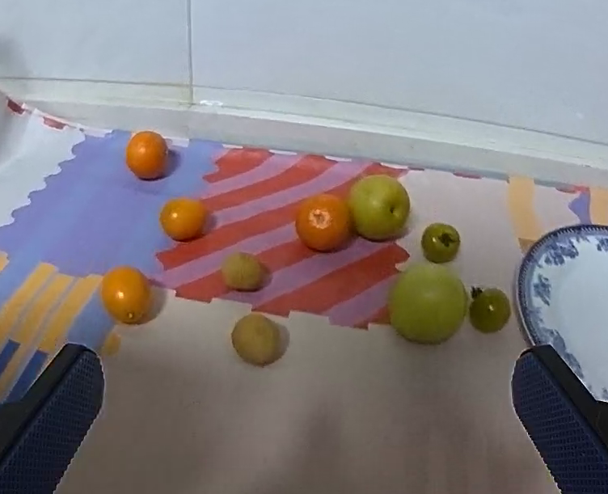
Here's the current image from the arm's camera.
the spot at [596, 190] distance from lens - 42.5 cm.
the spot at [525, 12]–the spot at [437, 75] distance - 9.8 cm.
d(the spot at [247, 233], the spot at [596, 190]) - 33.4 cm.
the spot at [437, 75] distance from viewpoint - 40.7 cm.
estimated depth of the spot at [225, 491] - 22.3 cm.
